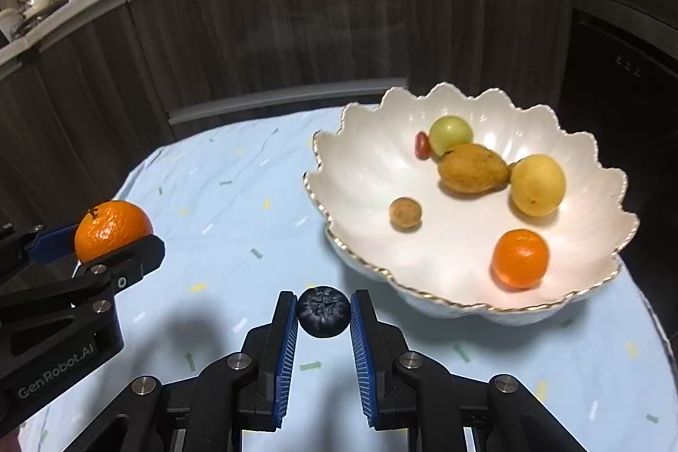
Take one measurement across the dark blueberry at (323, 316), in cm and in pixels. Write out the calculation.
Real size ≈ 2.0 cm
Edges: (323, 285), (323, 338)
Size in the image = 338 - 285 = 53 px
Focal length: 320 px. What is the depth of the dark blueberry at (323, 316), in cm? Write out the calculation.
Depth = focal length * real size / size in the image = 320 * 2.0 / 53 = 12.1 cm
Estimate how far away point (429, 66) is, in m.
0.626
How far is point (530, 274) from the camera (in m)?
0.183
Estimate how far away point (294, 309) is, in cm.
11.0
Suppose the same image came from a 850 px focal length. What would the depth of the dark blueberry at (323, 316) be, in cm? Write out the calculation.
Depth = focal length * real size / size in the image = 850 * 2.0 / 53 = 32.1 cm
